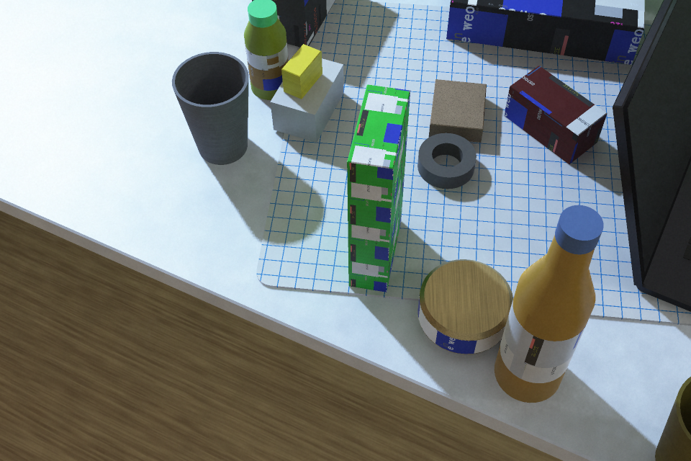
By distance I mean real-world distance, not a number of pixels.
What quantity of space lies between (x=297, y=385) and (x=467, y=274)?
0.699 metres

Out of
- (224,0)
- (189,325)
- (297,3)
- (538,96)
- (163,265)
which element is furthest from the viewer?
(189,325)

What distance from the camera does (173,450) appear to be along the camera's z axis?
4.537ft

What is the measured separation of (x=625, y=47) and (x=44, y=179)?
0.652 meters

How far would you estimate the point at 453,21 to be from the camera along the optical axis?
1013 millimetres

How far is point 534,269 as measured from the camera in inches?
26.08

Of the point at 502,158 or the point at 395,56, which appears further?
the point at 395,56

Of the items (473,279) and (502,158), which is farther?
(502,158)

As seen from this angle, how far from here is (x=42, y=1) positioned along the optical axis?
3.566ft

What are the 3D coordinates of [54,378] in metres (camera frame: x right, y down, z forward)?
(-0.482, 0.245, 1.456)

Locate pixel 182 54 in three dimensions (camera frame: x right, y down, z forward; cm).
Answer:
(-19.1, -20.6, 103.0)

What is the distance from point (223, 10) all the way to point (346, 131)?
0.250 m

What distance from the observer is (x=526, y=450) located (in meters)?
1.377

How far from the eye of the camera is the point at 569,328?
66.5cm

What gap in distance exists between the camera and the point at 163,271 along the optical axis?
33.84 inches

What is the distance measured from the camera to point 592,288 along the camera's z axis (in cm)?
66.1

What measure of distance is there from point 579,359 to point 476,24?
41.5cm
